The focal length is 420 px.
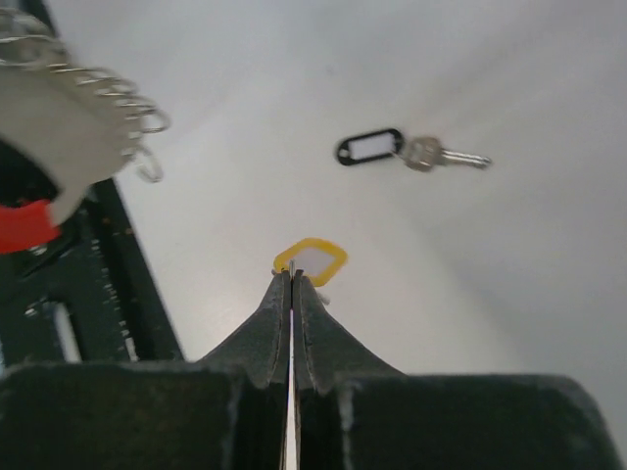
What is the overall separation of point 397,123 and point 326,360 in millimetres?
251

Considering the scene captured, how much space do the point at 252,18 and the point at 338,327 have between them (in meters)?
0.35

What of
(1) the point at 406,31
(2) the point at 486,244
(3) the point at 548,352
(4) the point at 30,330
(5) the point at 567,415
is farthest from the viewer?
(4) the point at 30,330

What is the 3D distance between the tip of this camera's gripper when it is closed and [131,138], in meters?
0.09

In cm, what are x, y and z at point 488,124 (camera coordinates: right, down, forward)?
(11.4, -7.2, 28.0)

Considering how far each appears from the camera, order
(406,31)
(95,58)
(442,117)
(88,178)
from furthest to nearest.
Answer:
(95,58)
(406,31)
(442,117)
(88,178)

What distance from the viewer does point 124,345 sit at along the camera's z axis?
314mm

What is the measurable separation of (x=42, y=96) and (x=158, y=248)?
0.20 meters

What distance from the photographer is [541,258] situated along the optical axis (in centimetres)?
25.0

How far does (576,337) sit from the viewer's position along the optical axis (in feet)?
0.77

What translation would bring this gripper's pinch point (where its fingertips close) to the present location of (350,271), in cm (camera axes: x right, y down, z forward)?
(3.2, 0.7, 13.2)

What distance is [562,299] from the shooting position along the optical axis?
9.50 inches

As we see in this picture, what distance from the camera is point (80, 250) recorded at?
0.35m

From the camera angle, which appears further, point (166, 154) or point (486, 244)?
point (166, 154)

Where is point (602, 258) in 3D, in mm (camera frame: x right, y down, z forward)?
(161, 13, 241)

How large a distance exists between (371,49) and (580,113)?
149mm

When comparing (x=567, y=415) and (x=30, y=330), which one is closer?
(x=567, y=415)

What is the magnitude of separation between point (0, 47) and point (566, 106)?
29.4cm

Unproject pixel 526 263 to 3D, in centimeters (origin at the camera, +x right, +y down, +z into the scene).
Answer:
(12.4, 1.7, 25.1)

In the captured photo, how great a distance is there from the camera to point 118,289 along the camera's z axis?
0.33 metres

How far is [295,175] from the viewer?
1.024 feet

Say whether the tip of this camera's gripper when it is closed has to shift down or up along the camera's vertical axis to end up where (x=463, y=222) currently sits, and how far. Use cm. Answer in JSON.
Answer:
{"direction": "up", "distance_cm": 2.5}

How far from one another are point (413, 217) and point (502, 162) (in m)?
0.07

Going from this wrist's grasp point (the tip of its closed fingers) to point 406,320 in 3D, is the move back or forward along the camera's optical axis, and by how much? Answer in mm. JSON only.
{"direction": "forward", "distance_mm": 113}

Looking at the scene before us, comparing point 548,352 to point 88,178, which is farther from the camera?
point 548,352

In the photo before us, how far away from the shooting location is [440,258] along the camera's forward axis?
0.874 ft

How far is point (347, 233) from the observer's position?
0.29 meters
